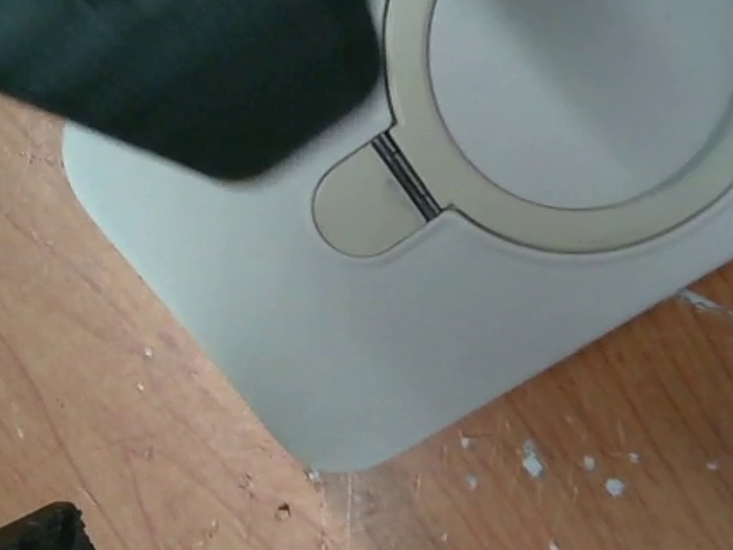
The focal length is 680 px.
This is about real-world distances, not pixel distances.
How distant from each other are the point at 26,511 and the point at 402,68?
0.120 meters

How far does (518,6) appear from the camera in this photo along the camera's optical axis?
92 mm

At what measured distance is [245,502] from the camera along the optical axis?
133 millimetres

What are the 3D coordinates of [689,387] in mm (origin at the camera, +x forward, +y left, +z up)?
(111, -55, -19)

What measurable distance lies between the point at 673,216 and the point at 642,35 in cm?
2.5

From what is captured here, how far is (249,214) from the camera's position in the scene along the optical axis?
0.344 feet

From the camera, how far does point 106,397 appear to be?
13.5 centimetres

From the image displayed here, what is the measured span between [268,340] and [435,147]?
41 mm

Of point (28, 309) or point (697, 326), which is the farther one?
point (28, 309)

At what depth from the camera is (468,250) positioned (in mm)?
101

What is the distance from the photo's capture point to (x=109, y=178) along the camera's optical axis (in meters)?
0.107

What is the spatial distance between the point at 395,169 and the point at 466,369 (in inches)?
1.31

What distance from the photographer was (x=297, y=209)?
0.340ft

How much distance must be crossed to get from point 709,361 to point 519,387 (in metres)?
0.032

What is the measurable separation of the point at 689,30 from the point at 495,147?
0.098 ft

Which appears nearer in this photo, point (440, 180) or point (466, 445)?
point (440, 180)

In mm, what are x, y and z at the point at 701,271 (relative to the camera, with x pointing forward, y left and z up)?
(98, -50, 1)

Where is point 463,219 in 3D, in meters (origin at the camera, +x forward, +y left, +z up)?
(0.100, -0.014, 0.008)

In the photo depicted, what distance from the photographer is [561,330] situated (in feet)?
0.336

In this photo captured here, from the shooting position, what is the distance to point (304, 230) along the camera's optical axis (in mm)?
104

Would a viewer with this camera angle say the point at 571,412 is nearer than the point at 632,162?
No
